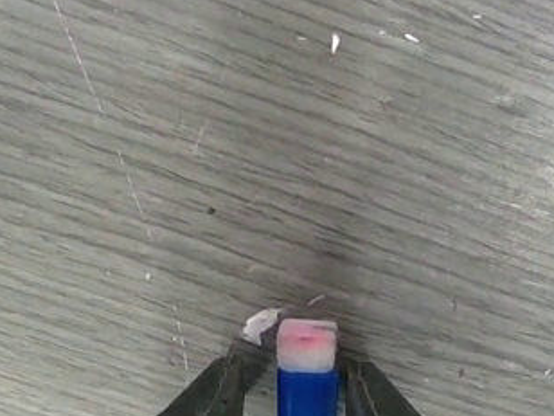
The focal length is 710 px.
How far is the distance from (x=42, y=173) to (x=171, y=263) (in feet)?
0.099

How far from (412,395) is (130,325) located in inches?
2.42

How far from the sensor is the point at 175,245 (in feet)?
0.464

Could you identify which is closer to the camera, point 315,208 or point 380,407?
point 380,407

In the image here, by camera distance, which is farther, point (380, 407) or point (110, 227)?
point (110, 227)

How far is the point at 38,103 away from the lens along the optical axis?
0.445 feet

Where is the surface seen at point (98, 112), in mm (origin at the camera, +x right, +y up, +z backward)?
(-33, 17, -135)

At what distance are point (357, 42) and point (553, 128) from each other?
39 mm

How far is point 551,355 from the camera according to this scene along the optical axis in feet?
0.464

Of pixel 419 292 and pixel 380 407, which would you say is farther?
pixel 419 292

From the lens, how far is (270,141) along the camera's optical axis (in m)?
0.134

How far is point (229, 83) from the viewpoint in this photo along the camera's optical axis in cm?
13.2

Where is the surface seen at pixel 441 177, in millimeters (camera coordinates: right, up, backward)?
(31, 6, -133)

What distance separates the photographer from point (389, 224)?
0.448 feet

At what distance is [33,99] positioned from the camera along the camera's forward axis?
0.136 m

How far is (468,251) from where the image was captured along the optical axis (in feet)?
0.449

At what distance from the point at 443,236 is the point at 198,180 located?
0.048 m

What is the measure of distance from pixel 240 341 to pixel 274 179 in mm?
35

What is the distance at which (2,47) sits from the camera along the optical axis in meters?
0.133

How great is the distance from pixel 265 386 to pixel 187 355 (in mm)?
18

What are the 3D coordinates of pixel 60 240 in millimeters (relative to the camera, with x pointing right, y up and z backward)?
(-43, -7, -143)
